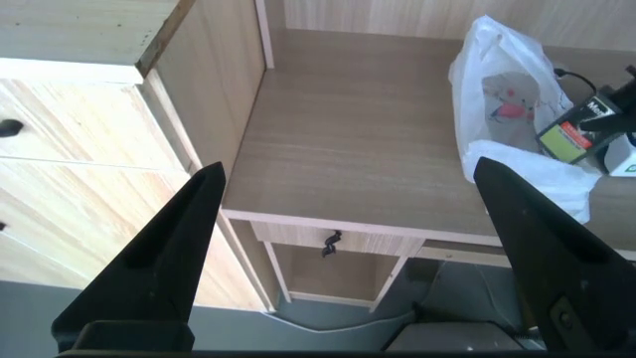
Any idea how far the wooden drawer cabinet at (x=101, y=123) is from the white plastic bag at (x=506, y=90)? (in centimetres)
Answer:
64 centimetres.
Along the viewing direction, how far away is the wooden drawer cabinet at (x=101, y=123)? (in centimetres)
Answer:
33 centimetres.
